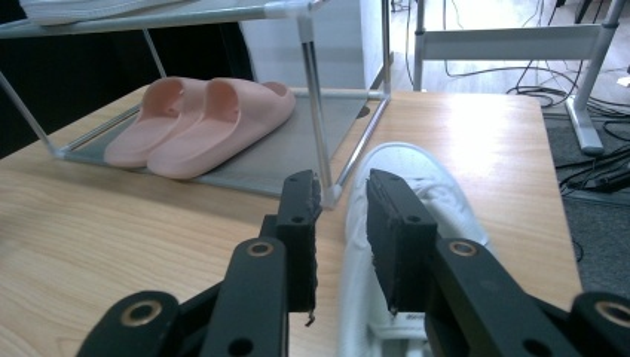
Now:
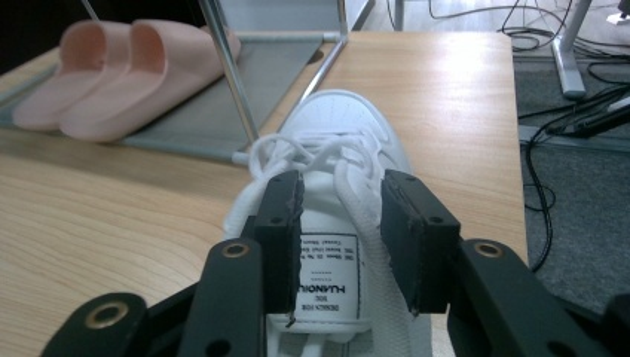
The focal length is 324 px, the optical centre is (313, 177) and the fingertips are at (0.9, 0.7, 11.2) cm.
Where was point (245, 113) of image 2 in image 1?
[323, 157]
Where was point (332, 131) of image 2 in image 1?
[410, 176]
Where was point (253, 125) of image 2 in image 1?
[328, 168]
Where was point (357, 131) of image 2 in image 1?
[431, 177]
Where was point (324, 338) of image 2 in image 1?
[421, 345]
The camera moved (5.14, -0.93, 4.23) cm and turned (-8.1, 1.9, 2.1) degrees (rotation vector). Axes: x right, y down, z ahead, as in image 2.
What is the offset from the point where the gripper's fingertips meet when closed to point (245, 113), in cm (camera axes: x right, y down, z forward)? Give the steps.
In image 1: (323, 157)
Lens distortion: small
Without the rotation = (323, 157) rotated by (8.1, -1.9, -2.1) degrees = (311, 110)
Disparity in x = 311 - 245 = 66 px
Pixels from centre = 311 - 313 = -2 px
Depth = (focal length * move right - pixels from centre * move ahead) / disparity = (324 * 5.14 - (-2) * 4.23) / 66 = (1665.36 - (-8.46)) / 66 = 1673.82 / 66 = 25.4 cm
Right of the camera = (x - centre x) * depth / focal length = (245 - 313) * 25.4 / 324 = -5.3 cm
Down from the camera = (y - centre y) * depth / focal length = (113 - 177) * 25.4 / 324 = -5.0 cm
From the fingertips = (right, down, depth) - fingertips = (-5.3, -5.0, 25.4) - (0.9, 0.7, 11.2) = (-6.2, -5.7, 14.2) cm
Between the fingers? no
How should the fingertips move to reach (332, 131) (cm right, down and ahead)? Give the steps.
In image 1: (410, 176)
Lens distortion: small
Without the rotation = (410, 176) rotated by (8.1, -1.9, -2.1) degrees = (398, 127)
Disparity in x = 398 - 332 = 66 px
Pixels from centre = 398 - 313 = 85 px
Depth = (focal length * move right - pixels from centre * move ahead) / disparity = (324 * 5.14 - 85 * 4.23) / 66 = (1665.36 - 359.55) / 66 = 1305.81 / 66 = 19.8 cm
Right of the camera = (x - centre x) * depth / focal length = (332 - 313) * 19.8 / 324 = 1.2 cm
Down from the camera = (y - centre y) * depth / focal length = (131 - 177) * 19.8 / 324 = -2.8 cm
From the fingertips = (right, down, depth) - fingertips = (1.2, -2.8, 19.8) - (0.9, 0.7, 11.2) = (0.3, -3.5, 8.6) cm
Between the fingers? no
